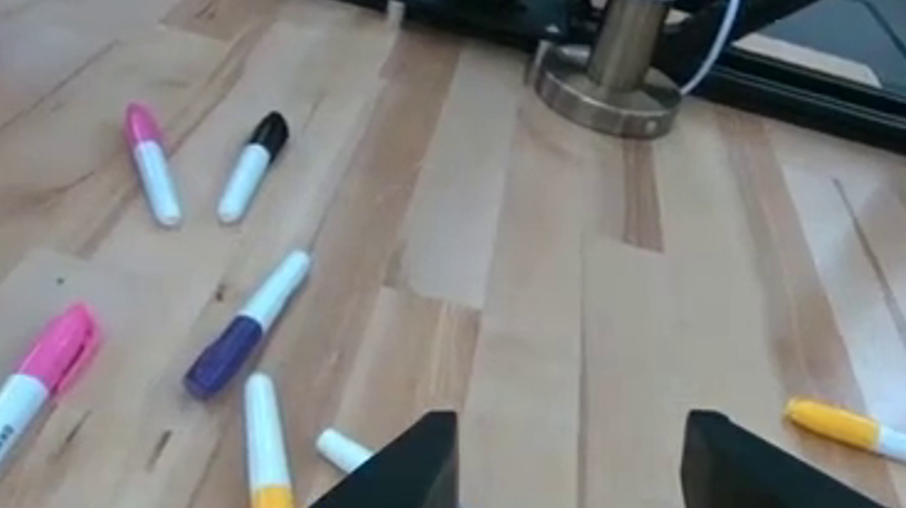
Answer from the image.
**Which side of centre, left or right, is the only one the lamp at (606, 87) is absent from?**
left

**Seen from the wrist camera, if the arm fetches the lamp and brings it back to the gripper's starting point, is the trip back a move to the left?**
yes

